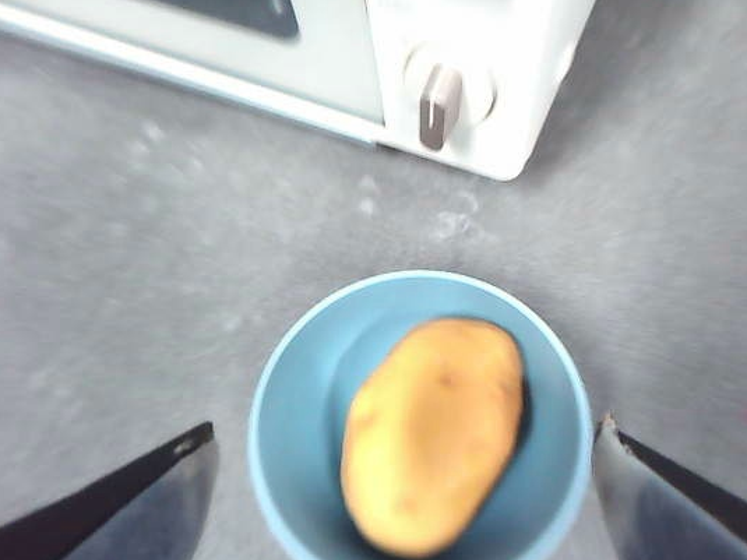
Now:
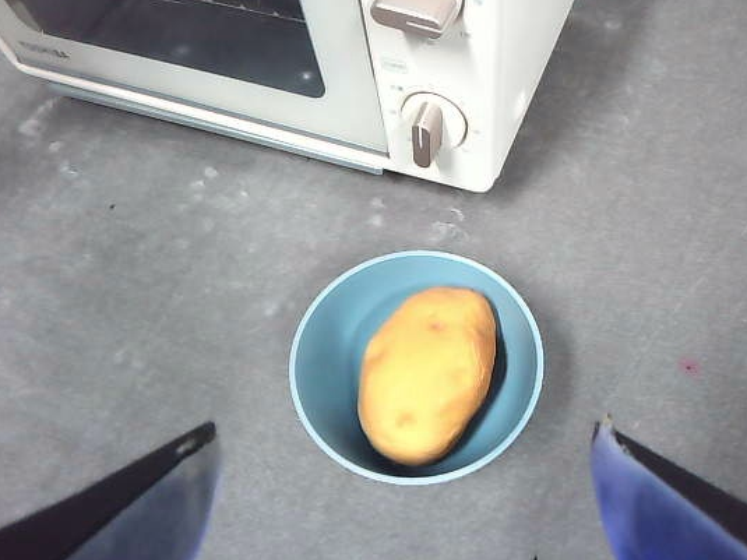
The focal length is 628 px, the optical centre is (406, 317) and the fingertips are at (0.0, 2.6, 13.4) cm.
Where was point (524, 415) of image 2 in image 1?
[562, 507]
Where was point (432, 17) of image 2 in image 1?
out of view
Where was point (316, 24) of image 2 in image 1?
out of view
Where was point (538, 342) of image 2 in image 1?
[580, 401]
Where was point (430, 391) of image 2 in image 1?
[439, 471]
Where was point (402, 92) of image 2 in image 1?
[407, 44]
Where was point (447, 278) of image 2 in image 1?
[461, 305]
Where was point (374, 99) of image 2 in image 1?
[366, 47]
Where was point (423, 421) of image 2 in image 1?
[429, 508]
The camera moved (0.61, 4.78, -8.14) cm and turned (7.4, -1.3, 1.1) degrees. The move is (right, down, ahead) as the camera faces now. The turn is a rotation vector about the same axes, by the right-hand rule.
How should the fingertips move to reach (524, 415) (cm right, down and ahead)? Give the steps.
Match in image 1: (562, 507)
Lens distortion: small
Without the rotation = (562, 507) rotated by (-7.4, 1.3, -1.1) degrees = (590, 598)
Disparity in y = 598 − 415 = 183 px
Pixels from centre = 598 − 317 = 281 px
Depth = (focal length × move down − pixels from centre × move ahead) / disparity = (628 × 4.78 − 281 × (-8.14)) / 183 = (3001.84 − (-2287.34)) / 183 = 5289.18 / 183 = 28.9 cm
Right of the camera = (x − centre x) × depth / focal length = (524 − 406) × 28.9 / 628 = 5.4 cm
Down from the camera = (y − centre y) × depth / focal length = (415 − 317) × 28.9 / 628 = 4.5 cm
Offset = (right, down, depth) − fingertips = (5.4, 4.5, 28.9) − (0.0, 2.6, 13.4) = (5.4, 1.9, 15.5) cm
Between the fingers? no
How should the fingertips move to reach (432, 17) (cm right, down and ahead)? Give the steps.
Match in image 1: out of view, so can't triangulate
Depth by eye ≈ 25.6 cm
Right of the camera = (x − centre x) × depth / focal length = (432 − 406) × 25.6 / 628 = 1.1 cm
Down from the camera = (y − centre y) × depth / focal length = (17 − 317) × 25.6 / 628 = -12.2 cm
Offset = (right, down, depth) − fingertips = (1.1, -12.2, 25.6) − (0.0, 2.6, 13.4) = (1.1, -14.8, 12.2) cm
Between the fingers? no
